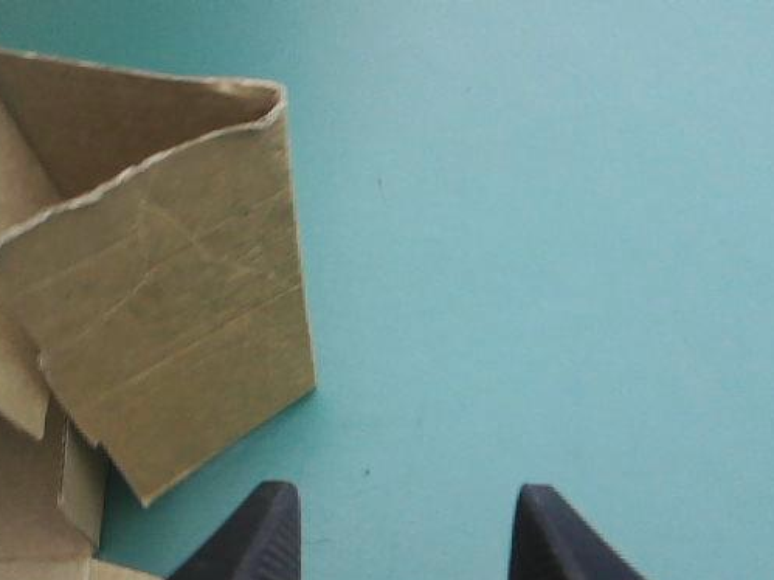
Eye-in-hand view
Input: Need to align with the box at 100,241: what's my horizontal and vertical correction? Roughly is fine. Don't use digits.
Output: Ninety-three millimetres left, seventeen millimetres up.
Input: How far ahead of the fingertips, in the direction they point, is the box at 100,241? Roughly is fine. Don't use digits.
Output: One hundred twenty-eight millimetres.
